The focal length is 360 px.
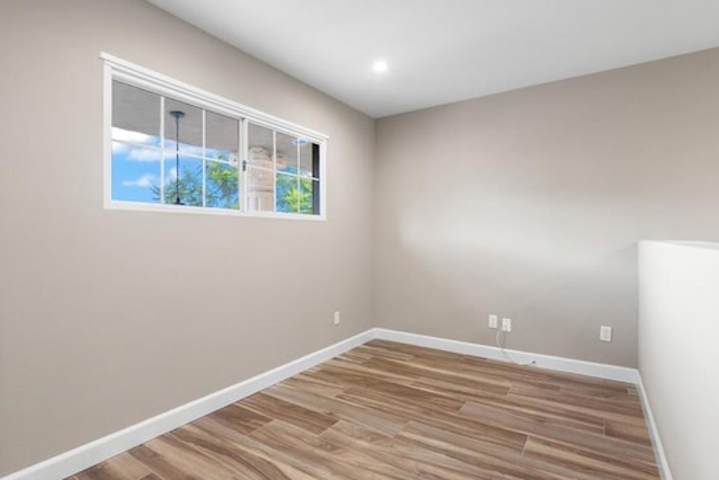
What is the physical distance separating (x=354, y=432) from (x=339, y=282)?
5.75ft

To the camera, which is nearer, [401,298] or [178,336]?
[178,336]

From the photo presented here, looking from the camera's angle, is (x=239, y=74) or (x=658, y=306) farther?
(x=239, y=74)

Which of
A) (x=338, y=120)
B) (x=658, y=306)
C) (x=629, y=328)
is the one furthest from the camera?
(x=338, y=120)

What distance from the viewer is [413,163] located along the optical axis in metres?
4.24

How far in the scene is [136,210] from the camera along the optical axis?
2.10 m

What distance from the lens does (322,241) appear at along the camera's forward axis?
12.0 ft

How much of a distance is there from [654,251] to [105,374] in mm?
3310

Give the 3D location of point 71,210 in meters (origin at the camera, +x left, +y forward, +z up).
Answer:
(1.50, 1.81, 0.15)

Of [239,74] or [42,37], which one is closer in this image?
[42,37]

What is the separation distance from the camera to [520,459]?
2079 mm

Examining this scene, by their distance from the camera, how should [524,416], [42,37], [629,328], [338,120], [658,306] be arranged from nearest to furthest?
[42,37]
[658,306]
[524,416]
[629,328]
[338,120]

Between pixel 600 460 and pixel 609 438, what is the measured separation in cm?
31

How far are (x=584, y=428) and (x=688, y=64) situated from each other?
287 centimetres

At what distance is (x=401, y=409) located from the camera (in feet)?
8.68

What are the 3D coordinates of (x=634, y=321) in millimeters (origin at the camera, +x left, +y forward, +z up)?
(-2307, 3229, -688)

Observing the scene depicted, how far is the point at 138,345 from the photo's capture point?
211 cm

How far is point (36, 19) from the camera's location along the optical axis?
1.68m

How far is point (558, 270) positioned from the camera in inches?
138

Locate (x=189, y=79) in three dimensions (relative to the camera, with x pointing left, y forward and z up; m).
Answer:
(1.15, 2.38, 1.08)

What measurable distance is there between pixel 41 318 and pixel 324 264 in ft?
7.54

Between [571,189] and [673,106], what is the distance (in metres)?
0.92

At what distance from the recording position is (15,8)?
1618 mm
